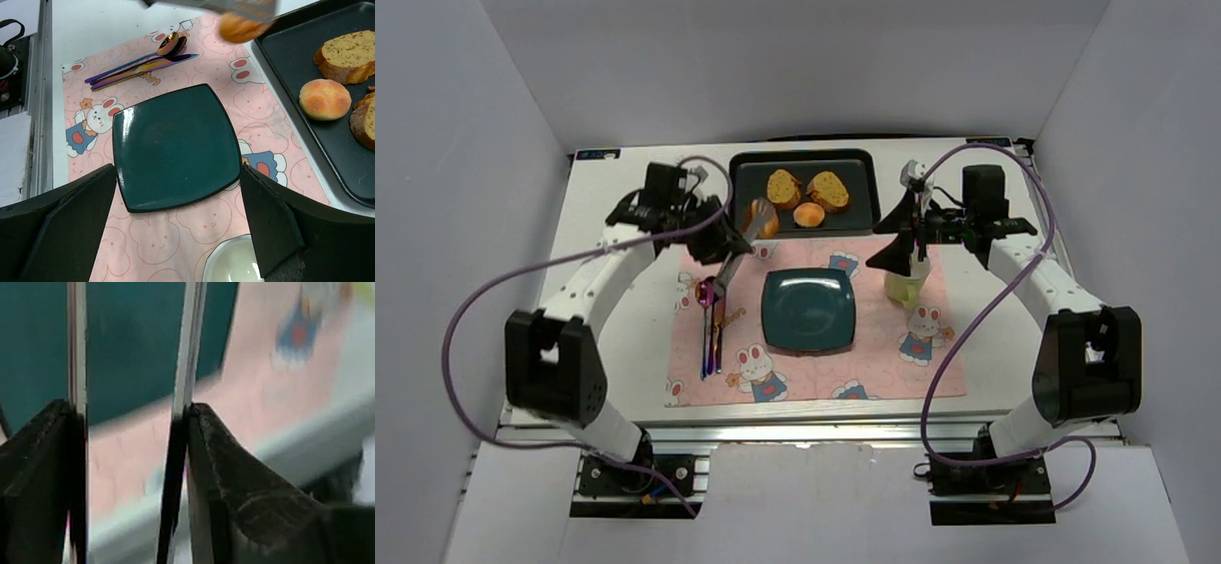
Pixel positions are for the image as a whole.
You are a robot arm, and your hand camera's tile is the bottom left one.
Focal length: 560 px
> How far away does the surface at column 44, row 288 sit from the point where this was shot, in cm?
~27.3 cm.
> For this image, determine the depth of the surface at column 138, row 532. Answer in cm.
~47.0 cm.
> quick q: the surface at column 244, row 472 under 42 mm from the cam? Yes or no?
No.
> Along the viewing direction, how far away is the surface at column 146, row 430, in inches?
~16.2 in.
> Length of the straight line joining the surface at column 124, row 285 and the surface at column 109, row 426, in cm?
~10.4 cm.
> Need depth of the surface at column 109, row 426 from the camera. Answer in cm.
~37.6 cm.
